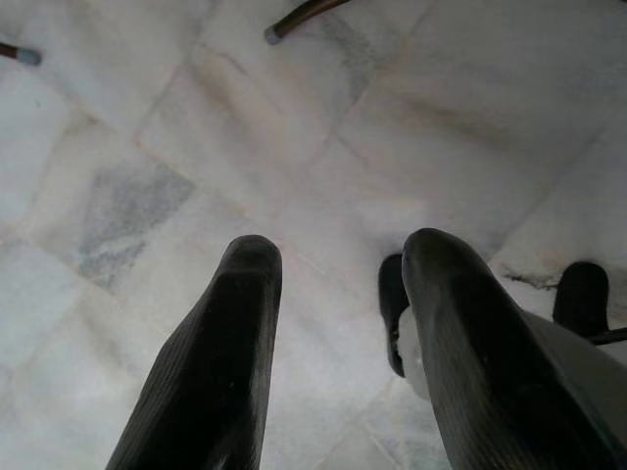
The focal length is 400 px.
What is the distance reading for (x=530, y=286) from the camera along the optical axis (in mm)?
621

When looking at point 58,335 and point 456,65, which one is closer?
point 456,65

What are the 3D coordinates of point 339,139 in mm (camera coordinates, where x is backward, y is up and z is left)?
(-643, 152, -34)

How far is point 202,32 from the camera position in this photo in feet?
2.159

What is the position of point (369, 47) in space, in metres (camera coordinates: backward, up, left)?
(-0.634, 0.299, -0.082)

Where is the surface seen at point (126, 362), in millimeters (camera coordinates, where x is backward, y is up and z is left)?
(-694, -229, 339)

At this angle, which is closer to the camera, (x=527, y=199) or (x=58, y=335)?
(x=527, y=199)

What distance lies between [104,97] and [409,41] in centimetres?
52.2

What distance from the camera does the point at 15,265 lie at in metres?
0.711

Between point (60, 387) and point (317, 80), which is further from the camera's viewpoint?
point (60, 387)

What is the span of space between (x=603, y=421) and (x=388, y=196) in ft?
1.945

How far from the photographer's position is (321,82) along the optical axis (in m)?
0.642

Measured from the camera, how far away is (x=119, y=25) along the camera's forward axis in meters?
0.673

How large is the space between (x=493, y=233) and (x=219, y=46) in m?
0.540

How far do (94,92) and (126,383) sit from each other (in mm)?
513

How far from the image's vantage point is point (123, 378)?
69.6 cm

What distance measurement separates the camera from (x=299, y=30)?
0.642 metres

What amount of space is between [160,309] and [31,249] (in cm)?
26.4

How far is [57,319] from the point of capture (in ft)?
2.316

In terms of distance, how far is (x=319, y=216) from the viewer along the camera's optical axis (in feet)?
2.131

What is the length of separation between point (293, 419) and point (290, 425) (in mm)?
11
